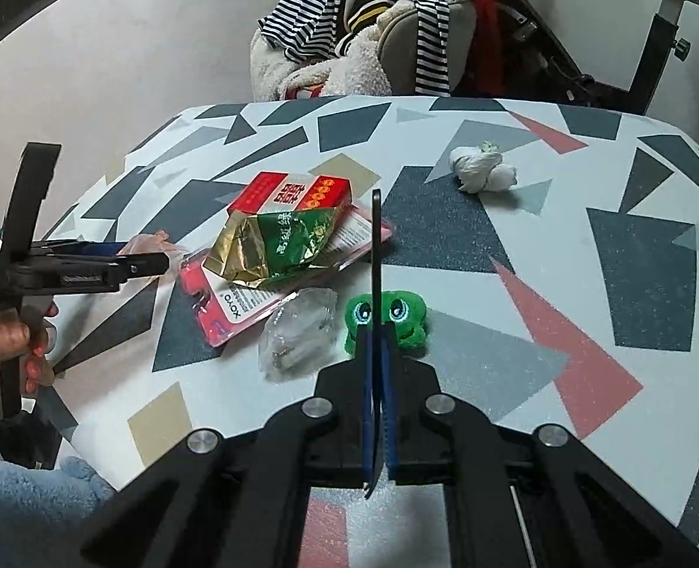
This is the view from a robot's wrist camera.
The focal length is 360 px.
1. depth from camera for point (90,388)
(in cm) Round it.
23cm
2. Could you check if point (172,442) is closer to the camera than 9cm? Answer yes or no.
No
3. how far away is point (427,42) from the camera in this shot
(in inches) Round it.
23in
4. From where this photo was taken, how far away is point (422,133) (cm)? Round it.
40cm
